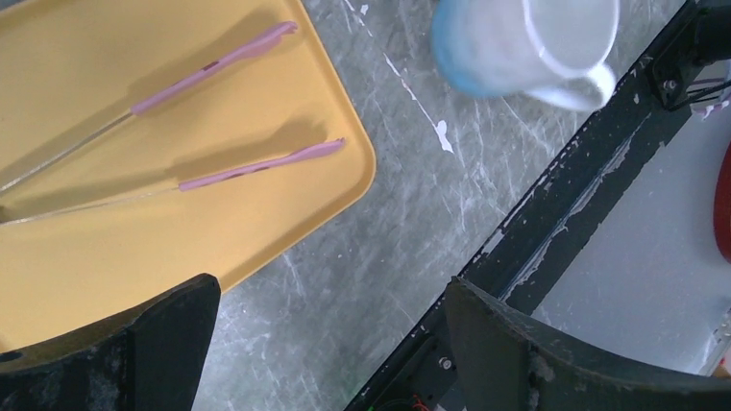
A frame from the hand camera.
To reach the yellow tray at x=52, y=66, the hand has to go left.
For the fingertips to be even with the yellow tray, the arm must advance 164 millimetres.
